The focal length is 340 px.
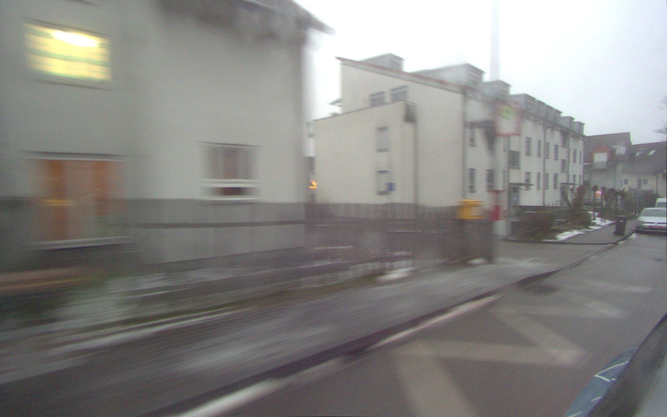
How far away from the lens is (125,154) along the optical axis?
28.2 ft

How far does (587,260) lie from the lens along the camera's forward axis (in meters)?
9.21

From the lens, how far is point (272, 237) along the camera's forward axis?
4.69 m

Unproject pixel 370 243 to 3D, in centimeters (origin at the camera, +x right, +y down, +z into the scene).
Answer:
(73, 65, 598)

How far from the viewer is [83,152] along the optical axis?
8.13 metres

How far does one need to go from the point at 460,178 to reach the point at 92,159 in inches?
714

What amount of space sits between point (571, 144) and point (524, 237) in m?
29.4

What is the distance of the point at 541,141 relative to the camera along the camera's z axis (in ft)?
98.7

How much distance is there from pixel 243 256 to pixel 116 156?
436cm

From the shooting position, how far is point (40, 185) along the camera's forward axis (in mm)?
7828

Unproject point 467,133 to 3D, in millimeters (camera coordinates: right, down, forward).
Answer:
(8217, -4070, 20431)

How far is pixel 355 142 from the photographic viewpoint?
2439cm

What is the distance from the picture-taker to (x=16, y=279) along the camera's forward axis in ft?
18.0

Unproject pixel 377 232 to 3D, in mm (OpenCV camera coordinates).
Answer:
(860, 480, 6099)

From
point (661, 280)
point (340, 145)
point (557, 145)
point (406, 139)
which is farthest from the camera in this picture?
point (557, 145)

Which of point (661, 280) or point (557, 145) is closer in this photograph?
point (661, 280)

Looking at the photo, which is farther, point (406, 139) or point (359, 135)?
point (359, 135)

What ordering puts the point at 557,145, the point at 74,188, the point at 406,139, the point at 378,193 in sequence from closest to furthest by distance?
1. the point at 74,188
2. the point at 406,139
3. the point at 378,193
4. the point at 557,145

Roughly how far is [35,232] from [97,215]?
1684mm

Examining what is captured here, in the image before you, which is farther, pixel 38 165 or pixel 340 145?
pixel 340 145

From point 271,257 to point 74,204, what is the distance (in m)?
5.35

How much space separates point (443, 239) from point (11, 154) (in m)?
9.49

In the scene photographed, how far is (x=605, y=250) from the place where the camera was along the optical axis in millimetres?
11683
